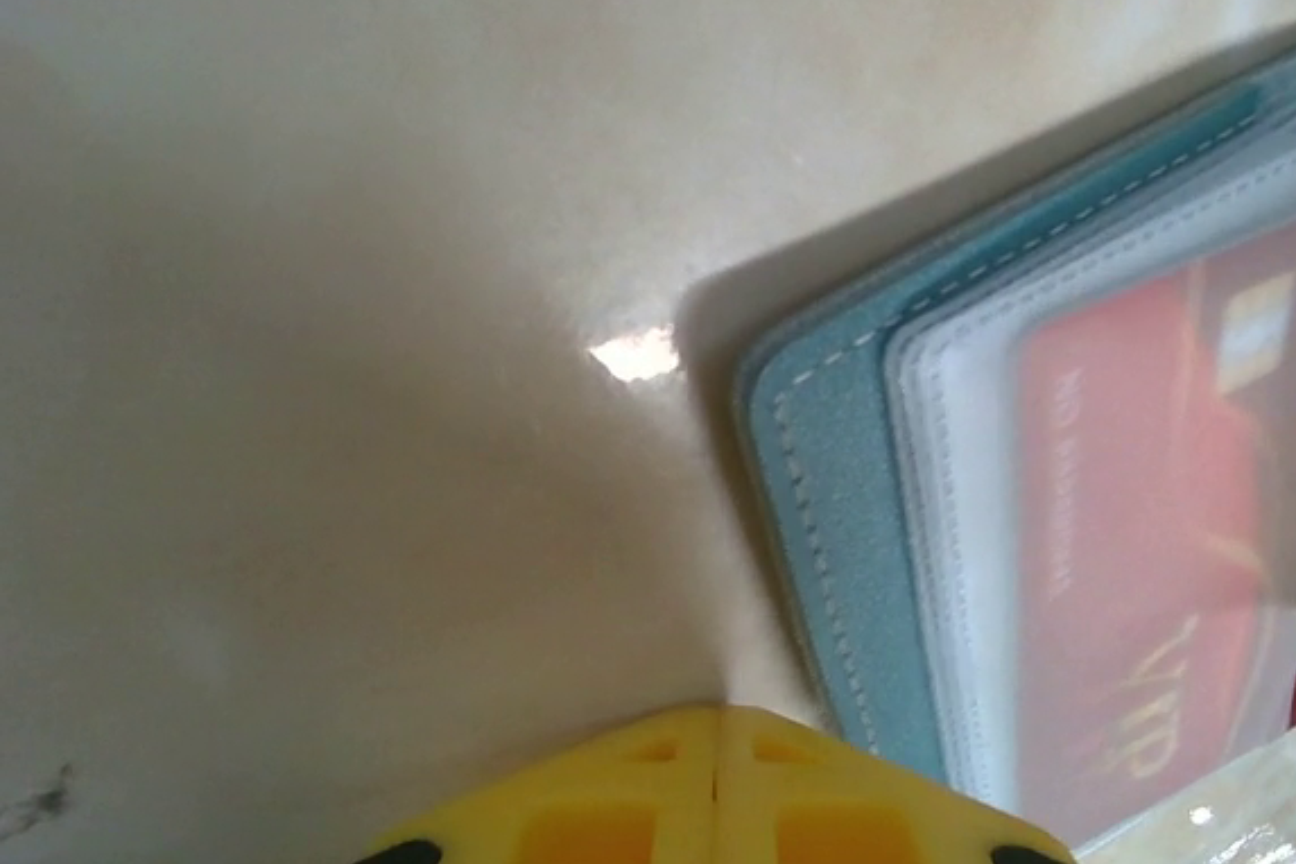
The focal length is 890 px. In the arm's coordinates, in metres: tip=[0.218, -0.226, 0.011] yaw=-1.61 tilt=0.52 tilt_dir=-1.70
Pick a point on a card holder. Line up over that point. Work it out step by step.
Card holder: at (837, 421)
Going straight down, the gripper lands at: (714, 746)
Error right in the picture ≈ 0.006 m
Error up in the picture ≈ 0.041 m
Picture right, in the arm's axes = (cos(yaw), sin(yaw)) = (cos(-1.61), sin(-1.61)) = (-0.039, -0.999)
Picture up, in the arm's axes = (-sin(yaw), cos(yaw)) = (0.999, -0.039)
Move = error right · picture right + error up · picture up = 0.006 · (-0.039, -0.999) + 0.041 · (0.999, -0.039) = (0.041, -0.008) m
Target = tip + move = (0.218, -0.226) + (0.041, -0.008) = (0.259, -0.234) m
Length of the move = √(0.041² + (-0.008)²) = 0.042 m
Lined up before moving (within 0.02 m)? 0.042 ≥ 0.02, so no
